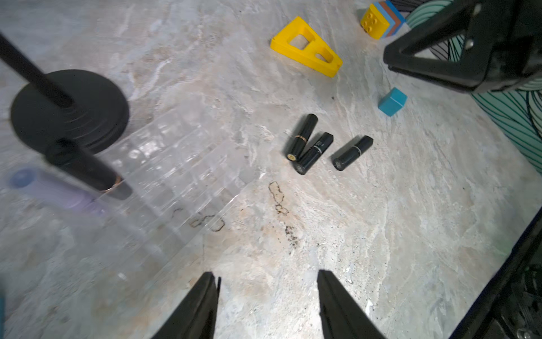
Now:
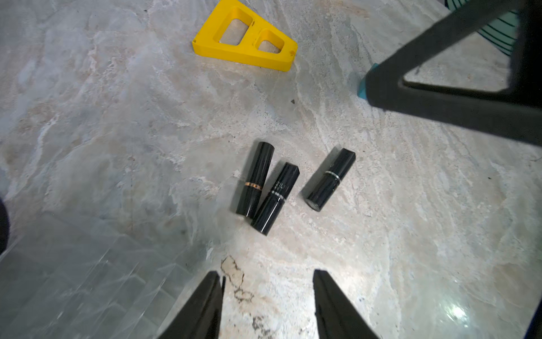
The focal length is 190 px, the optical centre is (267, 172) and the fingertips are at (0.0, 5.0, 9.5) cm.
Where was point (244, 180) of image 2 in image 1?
[292, 136]
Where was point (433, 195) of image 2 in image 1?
[422, 187]
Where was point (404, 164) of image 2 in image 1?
[405, 161]
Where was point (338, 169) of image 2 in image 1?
[360, 147]
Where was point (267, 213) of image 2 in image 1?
[308, 158]
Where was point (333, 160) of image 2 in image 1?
[357, 141]
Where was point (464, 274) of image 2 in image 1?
[437, 244]
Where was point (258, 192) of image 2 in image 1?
[304, 144]
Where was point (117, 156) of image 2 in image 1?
[208, 95]
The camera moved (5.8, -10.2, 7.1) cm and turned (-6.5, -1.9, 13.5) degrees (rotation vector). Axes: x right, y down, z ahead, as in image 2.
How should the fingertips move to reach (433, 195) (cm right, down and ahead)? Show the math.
Same point in image 1: (422, 187)
Lens distortion: small
With the camera's turn undone = (422, 187) rotated by (6.5, 1.9, -13.5) degrees = (431, 127)
Shift in y = 127 − 195 = -68 px
Pixels from centre = 127 − 172 = -45 px
Depth = (focal length × move down − pixels from centre × move ahead) / shift = (190 × (-10.2) − (-45) × 7.1) / (-68) = (-1938 − (-319.5)) / (-68) = -1618.5 / (-68) = 23.8 cm
Right of the camera ≈ 20.8 cm
Down from the camera ≈ 2.6 cm
From the fingertips = (right, down, depth) − fingertips = (20.8, 2.6, 23.8) − (0.0, 5.0, 9.5) = (20.8, -2.4, 14.3) cm
Would the fingertips close on that exact spot? no
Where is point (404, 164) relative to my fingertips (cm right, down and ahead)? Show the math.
Same point in image 1: (405, 161)
Lens distortion: small
With the camera's turn undone = (405, 161) rotated by (6.5, 1.9, -13.5) degrees = (409, 104)
Shift in y = 104 − 164 = -60 px
Pixels from centre = 104 − 172 = -68 px
Depth = (focal length × move down − pixels from centre × move ahead) / shift = (190 × (-10.2) − (-68) × 7.1) / (-60) = (-1938 − (-482.8)) / (-60) = -1455.2 / (-60) = 24.3 cm
Right of the camera = (x − centre x) × depth / focal length = (404 − 267) × 24.3 / 190 = 17.5 cm
Down from the camera = (y − centre y) × depth / focal length = (164 − 172) × 24.3 / 190 = -1.0 cm
From the fingertips = (right, down, depth) − fingertips = (17.5, -1.0, 24.3) − (0.0, 5.0, 9.5) = (17.5, -6.0, 14.8) cm
Would the fingertips close on that exact spot? no
